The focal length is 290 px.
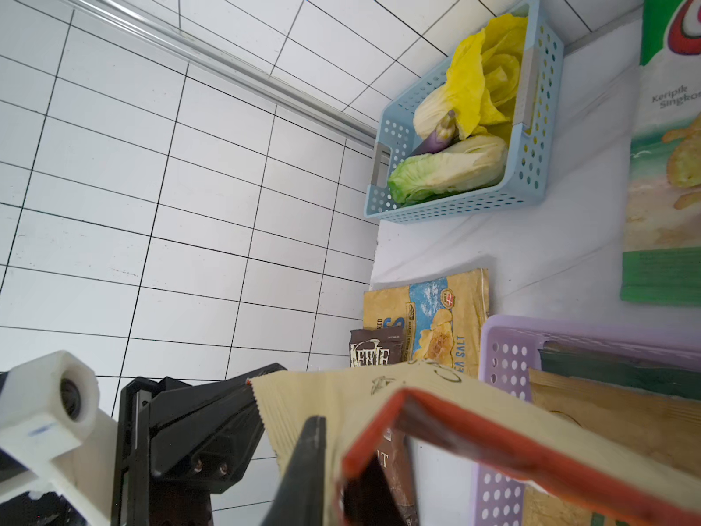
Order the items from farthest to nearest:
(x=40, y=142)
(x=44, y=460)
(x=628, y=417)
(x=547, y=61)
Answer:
(x=40, y=142), (x=547, y=61), (x=628, y=417), (x=44, y=460)

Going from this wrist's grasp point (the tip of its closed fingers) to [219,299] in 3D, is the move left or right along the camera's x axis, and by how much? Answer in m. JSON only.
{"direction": "left", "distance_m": 0.243}

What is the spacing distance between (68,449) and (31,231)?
48.1 cm

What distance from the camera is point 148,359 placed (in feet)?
1.578

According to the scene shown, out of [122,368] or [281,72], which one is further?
[281,72]

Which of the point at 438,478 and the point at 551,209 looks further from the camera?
the point at 438,478

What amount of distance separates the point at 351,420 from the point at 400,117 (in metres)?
0.587

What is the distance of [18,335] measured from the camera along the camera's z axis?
0.399 m

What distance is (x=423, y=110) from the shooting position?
18.72 inches

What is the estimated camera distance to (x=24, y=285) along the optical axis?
40.4cm

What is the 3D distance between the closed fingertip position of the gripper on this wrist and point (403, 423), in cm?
2.7

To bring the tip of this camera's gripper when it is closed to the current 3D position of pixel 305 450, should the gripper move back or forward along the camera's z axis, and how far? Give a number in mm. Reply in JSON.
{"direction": "back", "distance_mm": 23}

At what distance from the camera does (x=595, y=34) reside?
366 millimetres

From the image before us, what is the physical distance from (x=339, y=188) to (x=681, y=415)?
577 millimetres

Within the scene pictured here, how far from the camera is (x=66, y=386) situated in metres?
0.117

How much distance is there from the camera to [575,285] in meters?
0.324

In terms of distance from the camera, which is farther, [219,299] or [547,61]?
[219,299]

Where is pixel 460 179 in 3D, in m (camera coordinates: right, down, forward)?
(0.141, -0.101, 0.390)

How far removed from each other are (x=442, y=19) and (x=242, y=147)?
1.255 ft

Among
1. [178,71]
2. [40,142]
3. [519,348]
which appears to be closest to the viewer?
[519,348]

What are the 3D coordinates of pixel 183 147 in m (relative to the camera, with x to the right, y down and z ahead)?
(-0.302, -0.193, 0.511)

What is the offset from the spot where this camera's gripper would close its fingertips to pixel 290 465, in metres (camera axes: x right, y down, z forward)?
(-0.009, -0.006, -0.027)

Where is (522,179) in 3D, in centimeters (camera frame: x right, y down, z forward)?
(19.1, -8.7, 34.0)

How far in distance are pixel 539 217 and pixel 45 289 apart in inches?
27.36

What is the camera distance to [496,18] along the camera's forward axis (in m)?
0.351

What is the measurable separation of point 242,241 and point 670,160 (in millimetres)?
569

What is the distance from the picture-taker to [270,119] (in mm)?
592
